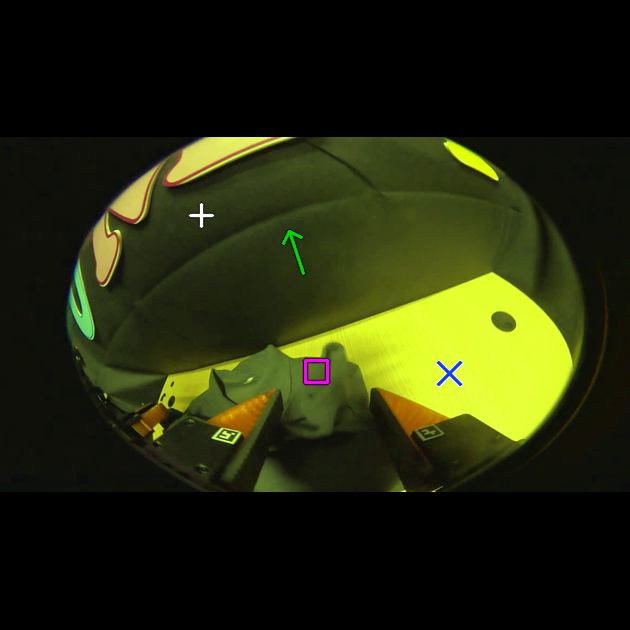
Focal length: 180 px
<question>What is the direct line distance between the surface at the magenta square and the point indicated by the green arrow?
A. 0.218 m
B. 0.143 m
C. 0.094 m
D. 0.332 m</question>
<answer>A. 0.218 m</answer>
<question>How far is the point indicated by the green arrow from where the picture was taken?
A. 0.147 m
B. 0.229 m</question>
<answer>A. 0.147 m</answer>
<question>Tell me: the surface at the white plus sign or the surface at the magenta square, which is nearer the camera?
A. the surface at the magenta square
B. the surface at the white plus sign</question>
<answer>B. the surface at the white plus sign</answer>
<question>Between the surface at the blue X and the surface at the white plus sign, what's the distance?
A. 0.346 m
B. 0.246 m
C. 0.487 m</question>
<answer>A. 0.346 m</answer>
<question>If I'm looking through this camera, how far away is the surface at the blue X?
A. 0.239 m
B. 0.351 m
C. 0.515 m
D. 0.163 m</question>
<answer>D. 0.163 m</answer>
